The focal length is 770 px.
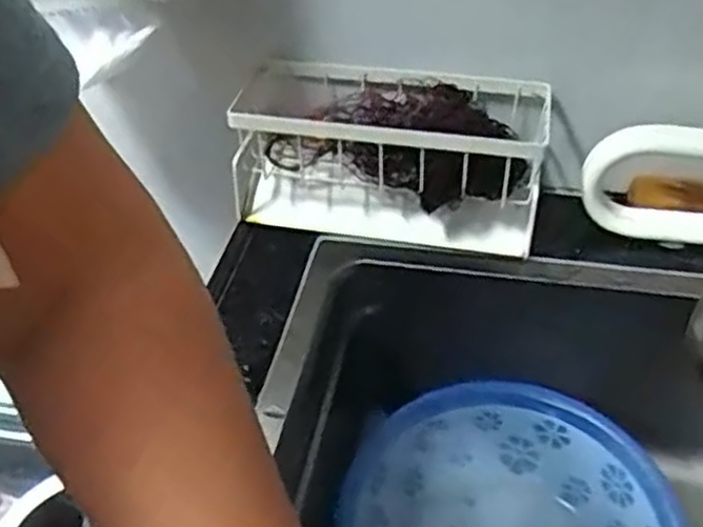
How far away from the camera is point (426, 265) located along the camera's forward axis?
58.7cm

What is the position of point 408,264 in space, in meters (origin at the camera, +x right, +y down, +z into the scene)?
(0.044, 0.001, 0.591)

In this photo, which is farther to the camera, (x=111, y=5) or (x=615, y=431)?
(x=615, y=431)

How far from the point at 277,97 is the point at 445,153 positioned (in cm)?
16.7

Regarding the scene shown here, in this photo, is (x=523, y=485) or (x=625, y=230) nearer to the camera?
(x=625, y=230)

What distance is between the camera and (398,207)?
603 mm

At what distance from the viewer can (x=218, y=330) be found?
0.314 metres

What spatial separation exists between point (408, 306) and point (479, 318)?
56mm

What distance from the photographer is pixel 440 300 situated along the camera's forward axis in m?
0.603

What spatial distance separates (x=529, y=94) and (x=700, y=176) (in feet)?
0.453

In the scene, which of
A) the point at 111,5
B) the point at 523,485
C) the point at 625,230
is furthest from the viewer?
the point at 523,485

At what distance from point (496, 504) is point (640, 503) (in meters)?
0.135

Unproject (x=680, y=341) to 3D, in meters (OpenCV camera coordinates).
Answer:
(0.239, 0.056, 0.559)

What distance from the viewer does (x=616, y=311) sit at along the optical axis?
0.568 m

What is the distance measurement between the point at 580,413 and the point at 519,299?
102 millimetres

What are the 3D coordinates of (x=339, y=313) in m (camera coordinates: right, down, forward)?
(-0.010, 0.041, 0.630)

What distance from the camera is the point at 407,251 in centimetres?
58.6

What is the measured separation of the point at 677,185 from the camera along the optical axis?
23.03 inches

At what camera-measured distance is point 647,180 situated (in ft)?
1.929

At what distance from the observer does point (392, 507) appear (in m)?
0.604

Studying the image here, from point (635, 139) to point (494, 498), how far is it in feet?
1.062

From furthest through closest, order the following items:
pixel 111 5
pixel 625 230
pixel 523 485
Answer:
pixel 523 485
pixel 625 230
pixel 111 5
